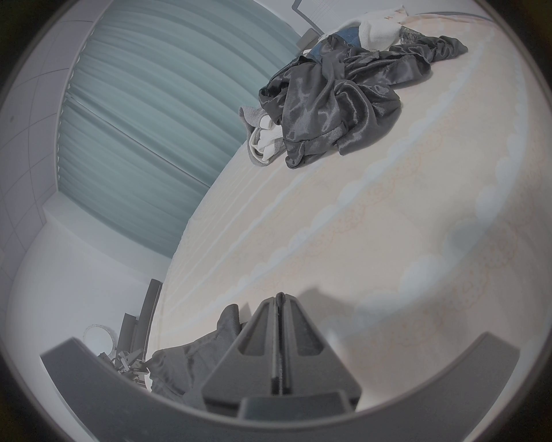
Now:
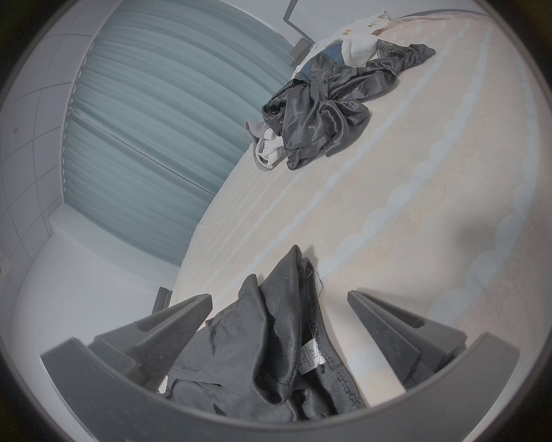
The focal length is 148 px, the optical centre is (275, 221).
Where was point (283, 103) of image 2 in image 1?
[285, 83]
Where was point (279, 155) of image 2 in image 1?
[277, 149]
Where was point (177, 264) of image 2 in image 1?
[169, 257]
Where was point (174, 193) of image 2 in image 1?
[169, 184]
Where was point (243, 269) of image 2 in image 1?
[225, 291]
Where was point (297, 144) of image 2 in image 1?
[302, 134]
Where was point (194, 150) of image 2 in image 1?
[190, 140]
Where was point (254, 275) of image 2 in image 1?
[234, 307]
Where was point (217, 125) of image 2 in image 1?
[215, 114]
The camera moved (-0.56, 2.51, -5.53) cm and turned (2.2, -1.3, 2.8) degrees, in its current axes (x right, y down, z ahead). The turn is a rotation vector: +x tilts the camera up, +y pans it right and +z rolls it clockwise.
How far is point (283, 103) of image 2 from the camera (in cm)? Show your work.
Same point in image 1: (285, 83)
Lens distortion: too large to triangulate
Depth ≈ 22.2 cm
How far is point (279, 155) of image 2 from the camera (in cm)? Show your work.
Same point in image 1: (277, 149)
Lens distortion: small
With the camera's turn undone = (277, 149) rotated by (-2.2, 1.3, -2.8) degrees = (277, 156)
Disparity in x = 277 - 279 = -2 px, too small to triangulate
Depth ≈ 31.7 cm
